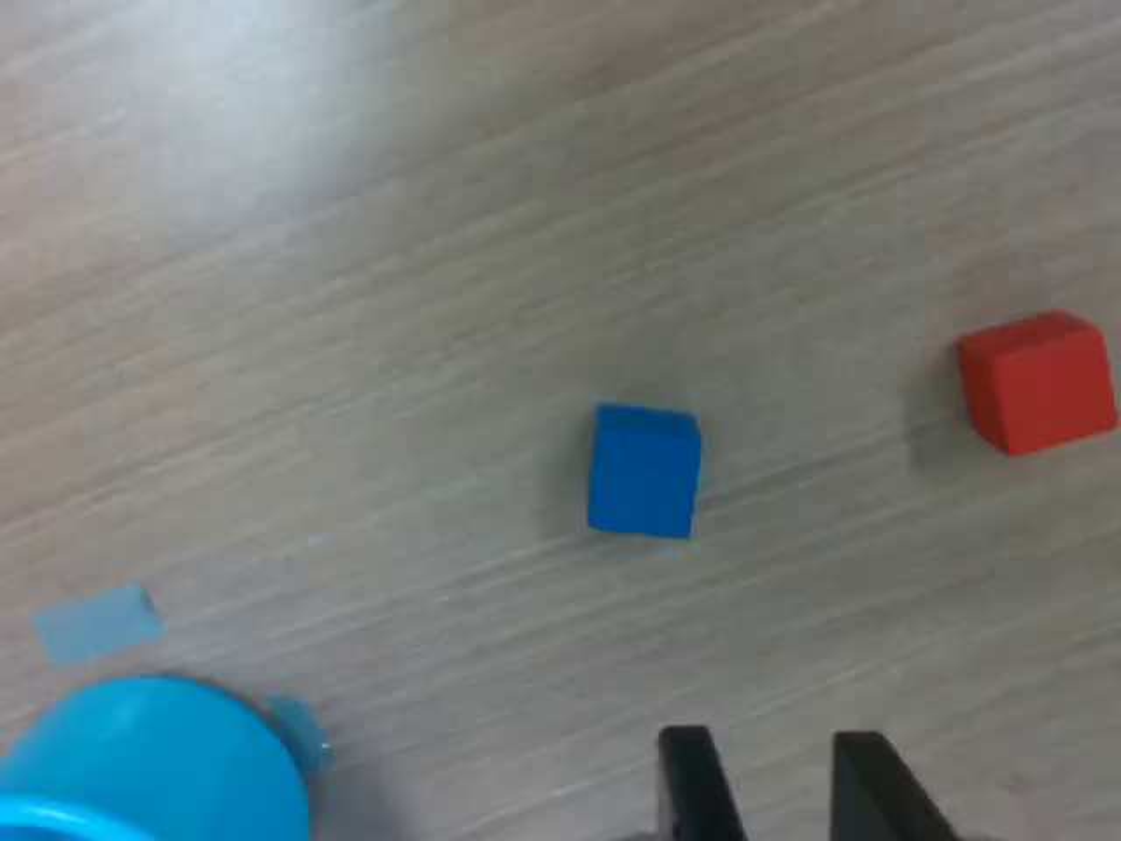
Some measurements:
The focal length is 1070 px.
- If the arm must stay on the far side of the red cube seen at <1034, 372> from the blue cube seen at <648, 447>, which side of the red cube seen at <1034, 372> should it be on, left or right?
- right
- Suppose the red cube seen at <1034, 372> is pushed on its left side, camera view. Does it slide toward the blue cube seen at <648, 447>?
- no
